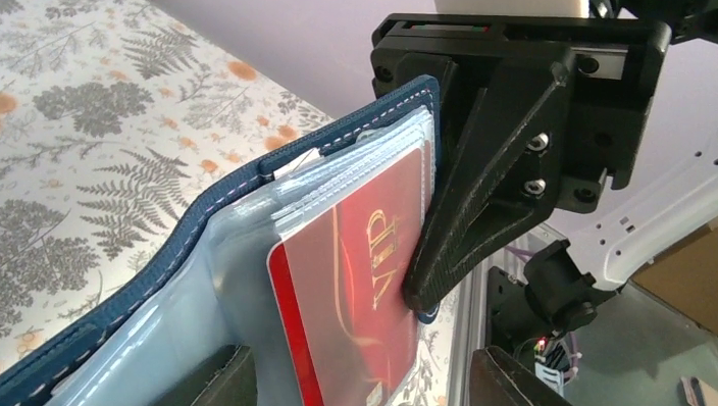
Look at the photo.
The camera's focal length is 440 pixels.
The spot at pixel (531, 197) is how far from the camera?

158 millimetres

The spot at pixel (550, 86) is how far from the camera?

129 millimetres

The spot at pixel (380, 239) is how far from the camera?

111 millimetres

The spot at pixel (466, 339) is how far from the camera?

541 millimetres

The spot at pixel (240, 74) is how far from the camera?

687 millimetres

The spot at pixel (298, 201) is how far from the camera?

86 millimetres

